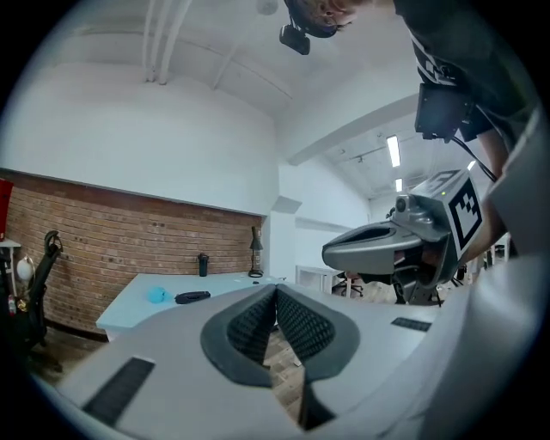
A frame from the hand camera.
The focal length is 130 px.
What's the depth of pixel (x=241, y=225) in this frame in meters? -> Approx. 1.5 m
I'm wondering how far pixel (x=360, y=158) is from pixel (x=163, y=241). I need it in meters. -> Approx. 3.7 m
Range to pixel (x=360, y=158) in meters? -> Approx. 2.5 m
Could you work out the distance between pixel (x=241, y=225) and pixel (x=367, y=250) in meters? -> Approx. 1.4 m
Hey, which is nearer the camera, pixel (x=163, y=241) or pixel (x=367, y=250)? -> Pixel (x=367, y=250)
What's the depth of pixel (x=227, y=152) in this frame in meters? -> Approx. 1.3 m
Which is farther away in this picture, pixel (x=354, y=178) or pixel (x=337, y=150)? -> Pixel (x=354, y=178)
